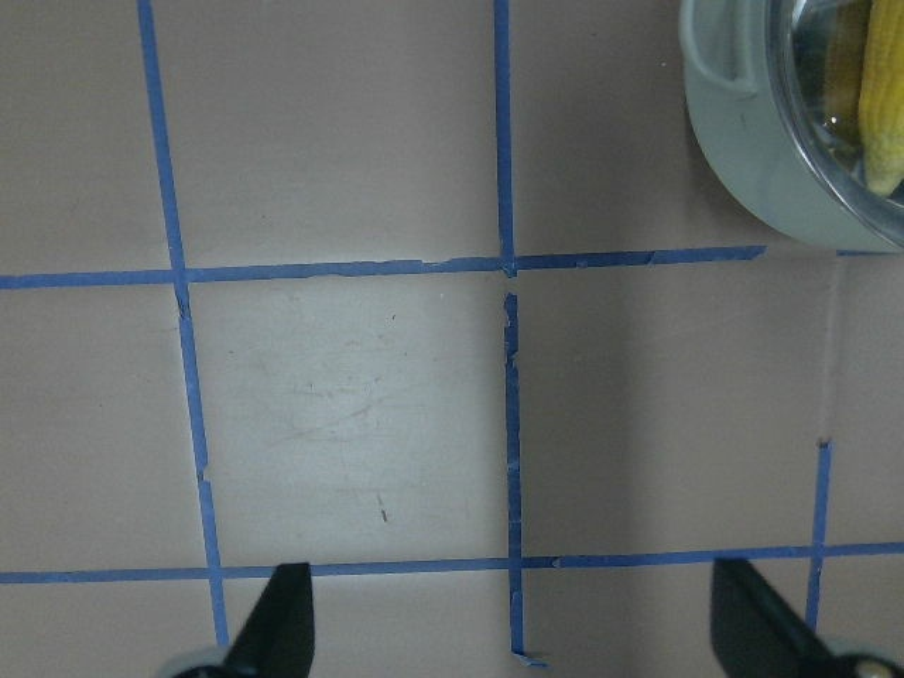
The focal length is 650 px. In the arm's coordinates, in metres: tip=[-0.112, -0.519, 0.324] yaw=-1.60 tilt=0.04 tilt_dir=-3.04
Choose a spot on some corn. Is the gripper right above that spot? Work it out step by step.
Corn: pixel (883, 60)
Where the gripper would land: (473, 350)
Error right in the picture ≈ 0.235 m
Error up in the picture ≈ 0.176 m
Picture right, in the arm's axes = (cos(yaw), sin(yaw)) = (cos(-1.60), sin(-1.60)) = (-0.029, -1.000)
Picture up, in the arm's axes = (-sin(yaw), cos(yaw)) = (1.000, -0.029)
Move = error right × picture right + error up × picture up = 0.235 × (-0.029, -1.000) + 0.176 × (1.000, -0.029) = (0.169, -0.240) m
Goal = tip + move = (-0.112, -0.519) + (0.169, -0.240) = (0.057, -0.759) m
Distance to move = √(0.169² + (-0.240)²) = 0.294 m
Lined up (within 0.02 m)? 0.294 ≥ 0.02, so no
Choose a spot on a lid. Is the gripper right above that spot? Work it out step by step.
Lid: pixel (836, 64)
Where the gripper would land: (473, 350)
Error right in the picture ≈ 0.223 m
Error up in the picture ≈ 0.181 m
Picture right, in the arm's axes = (cos(yaw), sin(yaw)) = (cos(-1.60), sin(-1.60)) = (-0.029, -1.000)
Picture up, in the arm's axes = (-sin(yaw), cos(yaw)) = (1.000, -0.029)
Move = error right × picture right + error up × picture up = 0.223 × (-0.029, -1.000) + 0.181 × (1.000, -0.029) = (0.175, -0.228) m
Goal = tip + move = (-0.112, -0.519) + (0.175, -0.228) = (0.063, -0.747) m
Distance to move = √(0.175² + (-0.228)²) = 0.287 m
Lined up (within 0.02 m)? 0.287 ≥ 0.02, so no
